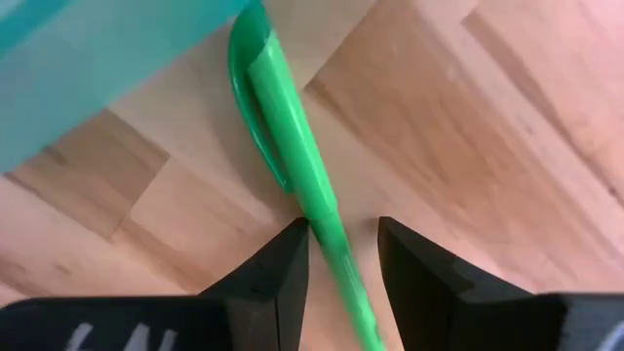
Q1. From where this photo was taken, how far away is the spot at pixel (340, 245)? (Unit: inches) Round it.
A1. That's 4in.

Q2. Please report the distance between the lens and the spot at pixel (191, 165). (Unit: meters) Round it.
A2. About 0.11m.

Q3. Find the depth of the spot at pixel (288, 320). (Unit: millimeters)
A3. About 65mm.

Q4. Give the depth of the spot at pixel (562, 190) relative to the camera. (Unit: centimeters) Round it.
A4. Close to 11cm.

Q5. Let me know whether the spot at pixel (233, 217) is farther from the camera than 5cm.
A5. yes

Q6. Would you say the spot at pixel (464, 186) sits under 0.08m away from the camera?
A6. no

